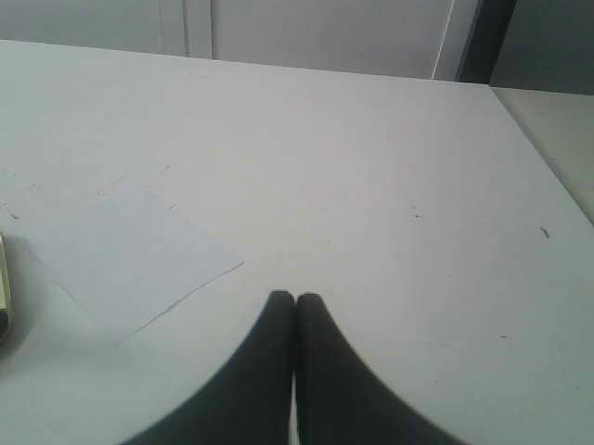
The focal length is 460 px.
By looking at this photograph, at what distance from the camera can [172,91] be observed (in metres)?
0.598

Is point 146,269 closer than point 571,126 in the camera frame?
Yes

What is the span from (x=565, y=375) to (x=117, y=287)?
11.92 inches

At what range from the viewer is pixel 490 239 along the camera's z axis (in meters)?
0.390

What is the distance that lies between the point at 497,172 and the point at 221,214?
28.7cm

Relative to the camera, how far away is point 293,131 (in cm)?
52.8

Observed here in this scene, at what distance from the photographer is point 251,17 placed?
0.773 meters

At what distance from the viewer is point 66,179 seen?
0.431m

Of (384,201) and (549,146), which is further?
(549,146)

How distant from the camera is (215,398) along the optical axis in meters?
0.070

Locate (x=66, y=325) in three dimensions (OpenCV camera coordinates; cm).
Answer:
(-15.0, 8.2, 30.3)

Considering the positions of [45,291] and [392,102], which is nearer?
[45,291]

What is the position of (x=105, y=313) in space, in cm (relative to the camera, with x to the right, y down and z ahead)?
(-12.9, 7.6, 31.2)

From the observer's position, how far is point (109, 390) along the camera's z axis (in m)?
0.268

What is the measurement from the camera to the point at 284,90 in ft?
2.027

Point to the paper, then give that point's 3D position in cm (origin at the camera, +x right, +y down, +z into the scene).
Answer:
(125,255), at (-13.1, 4.2, 35.7)

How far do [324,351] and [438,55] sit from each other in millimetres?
785

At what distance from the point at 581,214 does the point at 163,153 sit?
40.7 centimetres
